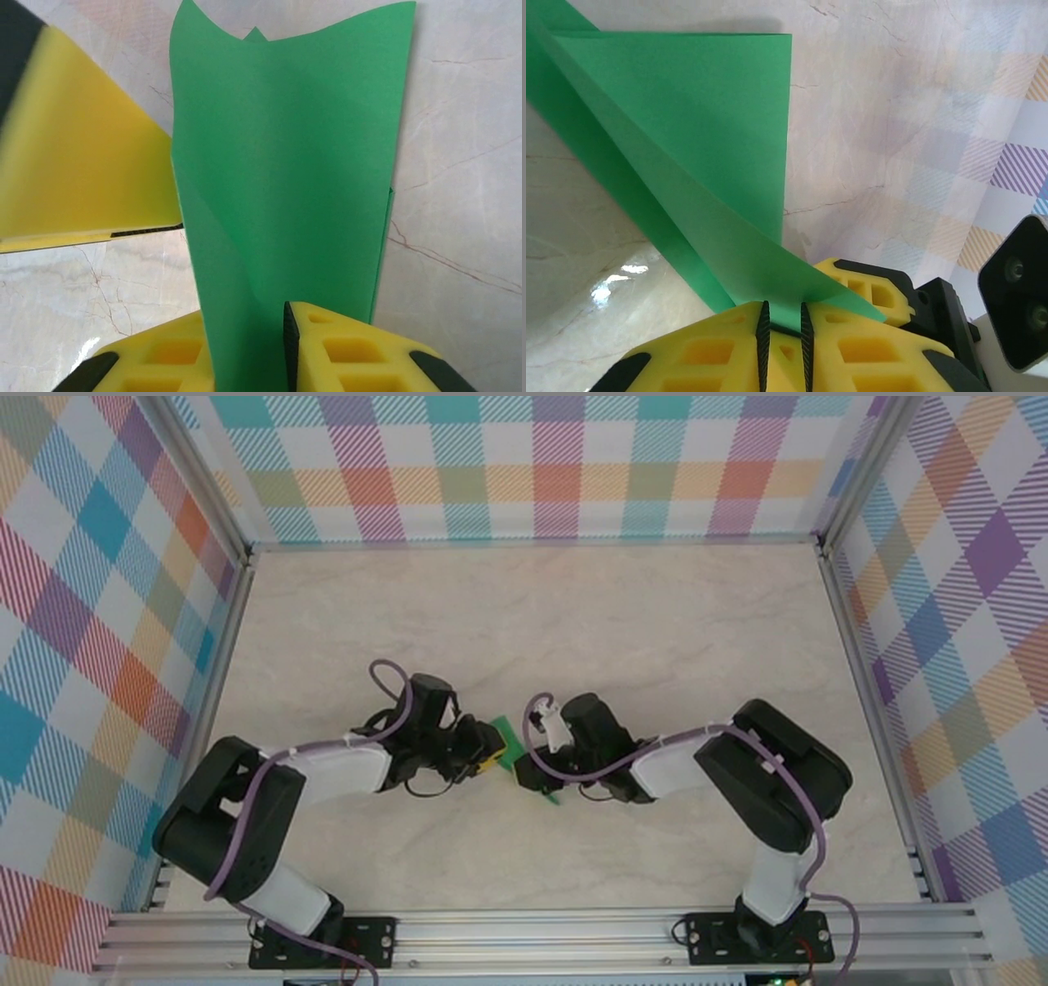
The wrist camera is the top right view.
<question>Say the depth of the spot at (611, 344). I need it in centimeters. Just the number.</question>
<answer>9.7</answer>
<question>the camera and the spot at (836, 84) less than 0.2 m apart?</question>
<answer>yes</answer>
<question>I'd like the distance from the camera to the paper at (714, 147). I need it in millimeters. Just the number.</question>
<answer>99</answer>
